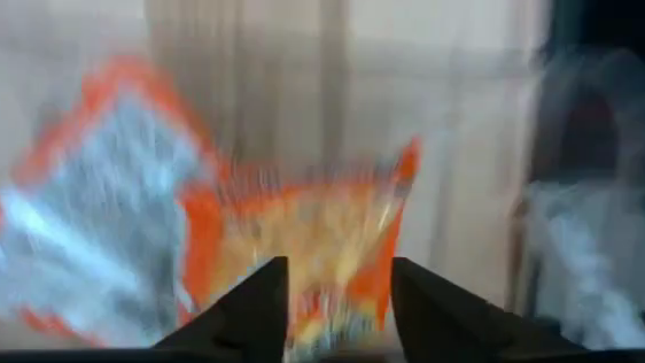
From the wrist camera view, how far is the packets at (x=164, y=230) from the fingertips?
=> It's 0.118 metres.
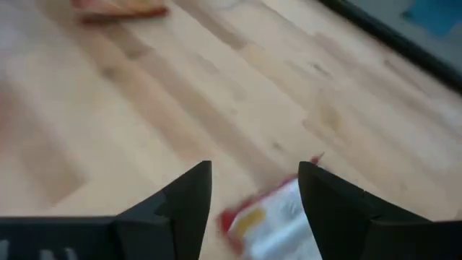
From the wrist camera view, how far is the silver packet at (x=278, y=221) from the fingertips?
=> It's 0.125 metres.
